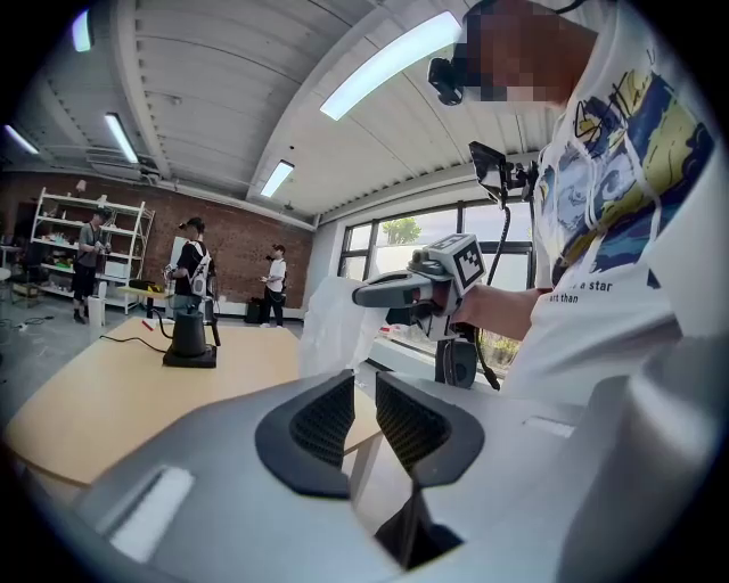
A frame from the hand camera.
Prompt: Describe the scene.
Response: A fisheye view shows a bright workshop with a brick wall, white shelves and large windows. A person in a white printed hoodie stands close by on the right with a gripper device and a translucent plastic bag near their hand, beside a light wooden table with a black device on it. Three other people stand in the background.

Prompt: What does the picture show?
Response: It shows a person in a white hoodie using a hand-held gripper beside a wooden table in a workshop, with other people in the background.

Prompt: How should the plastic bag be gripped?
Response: Pinch a bunched part of it firmly and move slowly so it doesn't slip or tear.

Prompt: By how much does the camera's distance to the spot at (422, 178) exceed its distance to the point at pixel (330, 325)? In m, please. Round it. Just the number.
Response: 1.9

